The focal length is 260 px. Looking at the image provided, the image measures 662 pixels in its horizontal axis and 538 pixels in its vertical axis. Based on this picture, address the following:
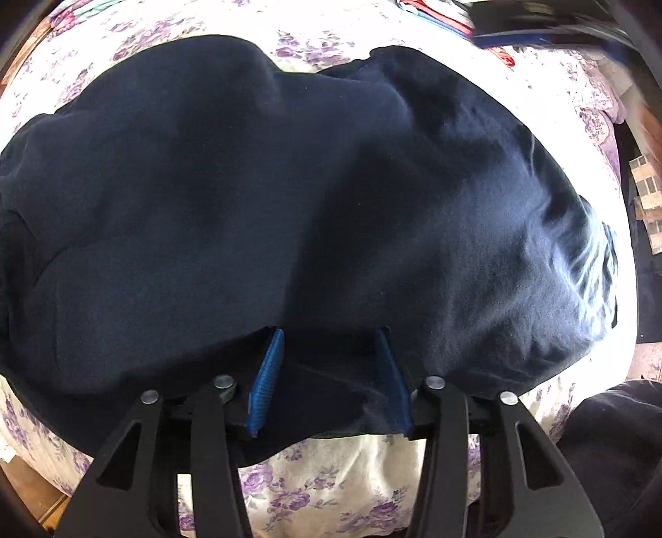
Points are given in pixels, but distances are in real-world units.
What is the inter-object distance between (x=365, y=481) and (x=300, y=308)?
101 mm

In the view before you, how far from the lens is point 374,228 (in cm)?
10.8

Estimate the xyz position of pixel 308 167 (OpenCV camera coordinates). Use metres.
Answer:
(-0.009, -0.045, 0.103)

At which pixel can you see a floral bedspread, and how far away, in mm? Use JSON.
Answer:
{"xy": [323, 488], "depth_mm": 97}

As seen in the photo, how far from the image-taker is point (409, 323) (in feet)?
0.365

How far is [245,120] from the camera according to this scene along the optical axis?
9.2 centimetres

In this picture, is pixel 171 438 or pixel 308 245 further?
pixel 308 245

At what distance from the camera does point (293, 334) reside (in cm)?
10.4

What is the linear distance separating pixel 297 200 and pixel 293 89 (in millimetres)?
59

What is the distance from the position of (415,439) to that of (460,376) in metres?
0.074

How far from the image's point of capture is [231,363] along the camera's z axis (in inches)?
3.76

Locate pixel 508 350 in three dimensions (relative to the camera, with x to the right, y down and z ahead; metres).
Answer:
(0.112, 0.049, 0.124)

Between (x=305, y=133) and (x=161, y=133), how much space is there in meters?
0.068

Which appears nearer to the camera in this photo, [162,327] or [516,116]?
[162,327]

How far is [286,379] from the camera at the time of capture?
0.100 m

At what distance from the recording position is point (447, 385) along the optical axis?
7.0 cm

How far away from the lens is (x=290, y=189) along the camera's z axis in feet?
0.334
